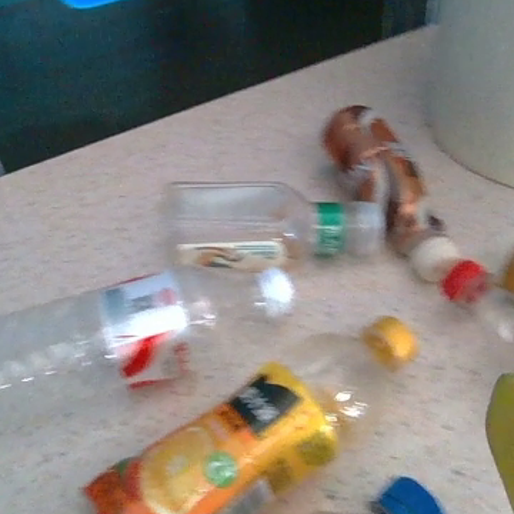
Question: To push the brown bottle @ (371,162) away from the orange-labelled bottle @ (214,451), should I put my hand on the left or right side of the brown bottle @ (371,162), as seen from the camera?
a) left b) right
Answer: a

Question: If something struck the brown bottle @ (371,162) on its right as seen in the photo, would the brown bottle @ (371,162) move toward the edge or the middle of the frame?
a) the edge b) the middle
Answer: b

